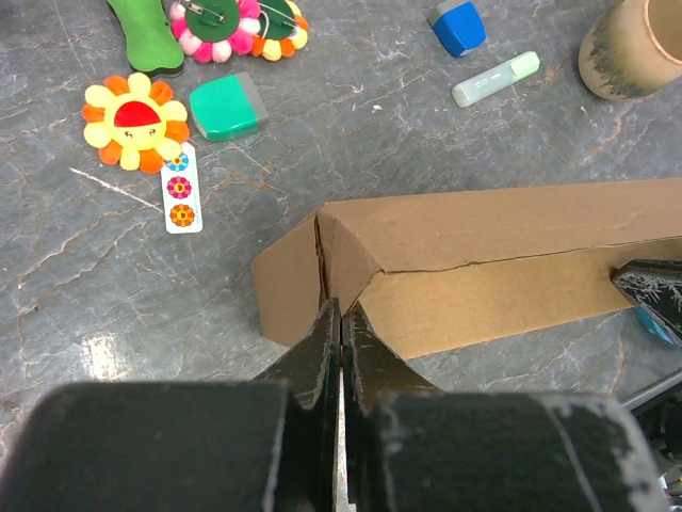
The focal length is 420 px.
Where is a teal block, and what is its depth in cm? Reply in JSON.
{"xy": [228, 111], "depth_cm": 31.7}
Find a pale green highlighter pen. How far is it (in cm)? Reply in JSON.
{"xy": [522, 66], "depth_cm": 43.4}
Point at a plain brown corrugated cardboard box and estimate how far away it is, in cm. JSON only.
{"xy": [377, 251], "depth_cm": 13.3}
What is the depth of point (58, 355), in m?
0.278
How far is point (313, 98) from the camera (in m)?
0.366
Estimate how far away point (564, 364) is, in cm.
42.5
